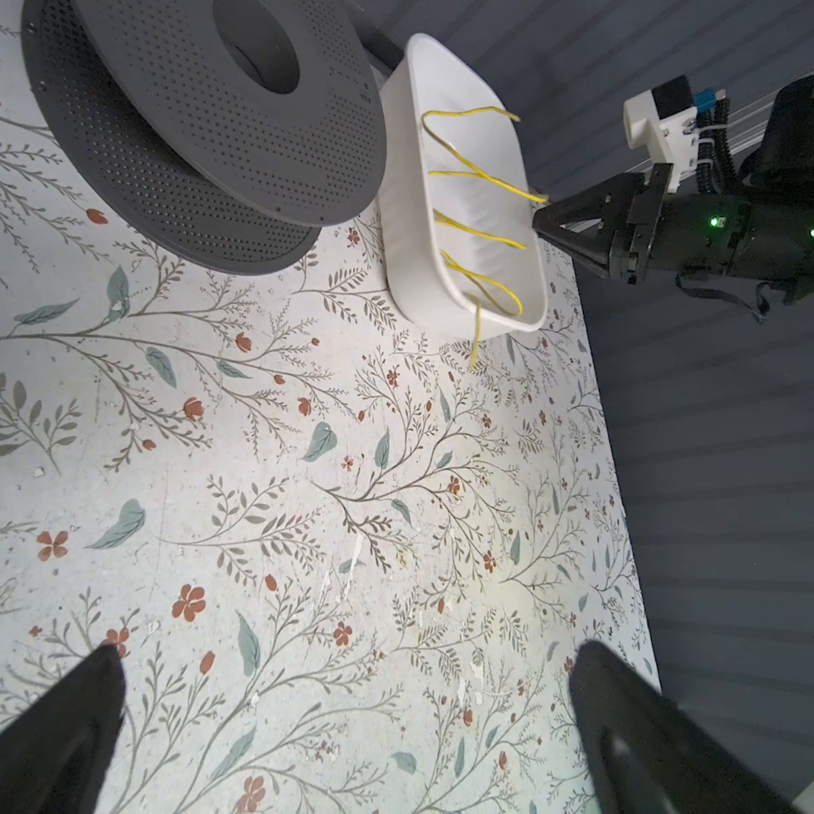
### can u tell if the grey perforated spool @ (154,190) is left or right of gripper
Easy: left.

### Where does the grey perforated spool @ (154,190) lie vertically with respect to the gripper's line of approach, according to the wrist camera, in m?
Shift 0.074 metres up to line up.

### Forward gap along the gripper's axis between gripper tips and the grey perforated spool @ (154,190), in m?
Around 0.226 metres forward.

